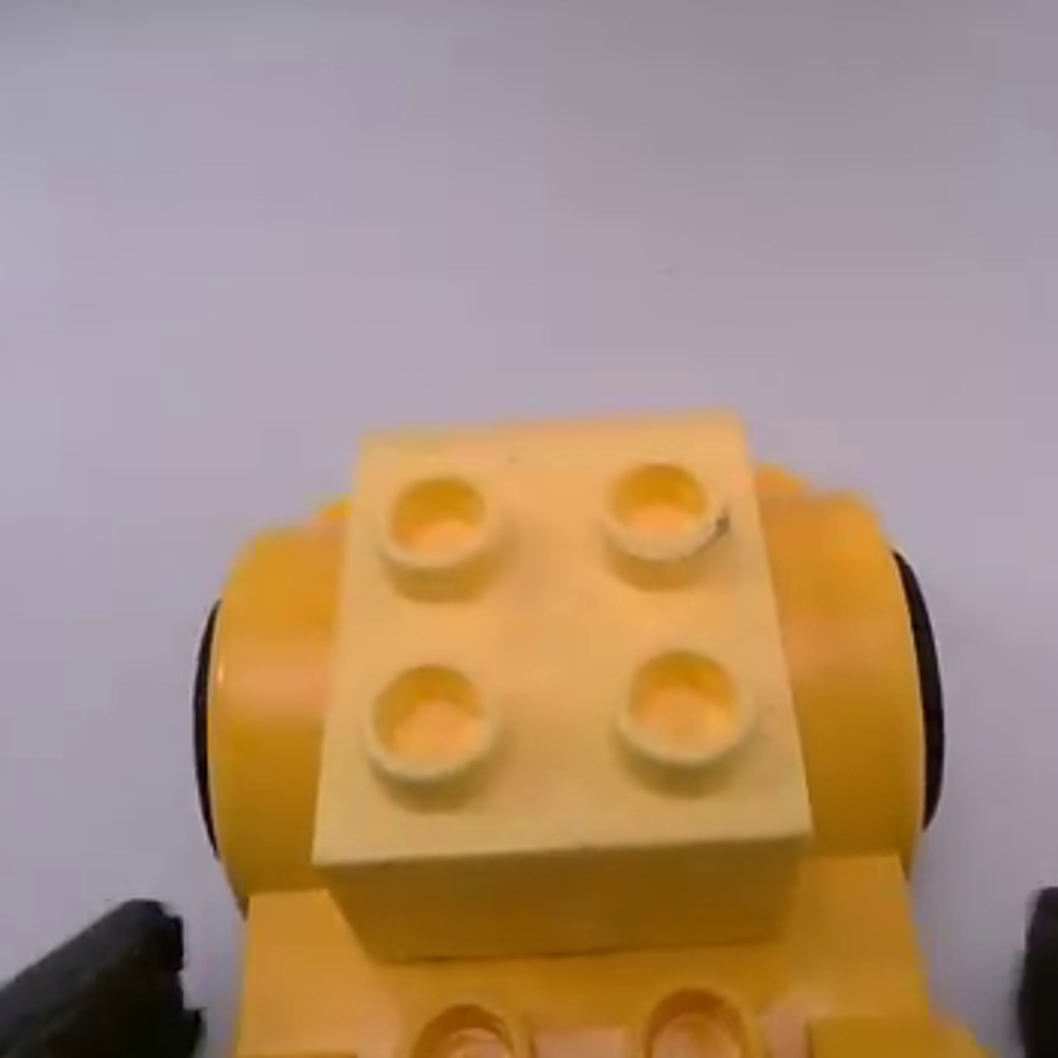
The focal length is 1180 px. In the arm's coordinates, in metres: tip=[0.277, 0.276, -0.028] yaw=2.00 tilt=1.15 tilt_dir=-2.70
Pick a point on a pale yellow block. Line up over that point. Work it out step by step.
Pale yellow block: at (563, 695)
Where the gripper would land: (604, 963)
Gap right in the image ≈ -0.001 m
Gap up in the image ≈ 0.007 m
Image right, in the arm's axes = (cos(yaw), sin(yaw)) = (cos(2.00), sin(2.00)) = (-0.416, 0.909)
Image up, in the arm's axes = (-sin(yaw), cos(yaw)) = (-0.909, -0.416)
Move = gap right × image right + gap up × image up = -0.001 × (-0.416, 0.909) + 0.007 × (-0.909, -0.416) = (-0.006, -0.004) m
New position = tip + move = (0.277, 0.276) + (-0.006, -0.004) = (0.271, 0.272) m
Distance to move = √((-0.006)² + (-0.004)²) = 0.007 m
Lined up already (within 0.02 m)? 0.007 < 0.02, so yes
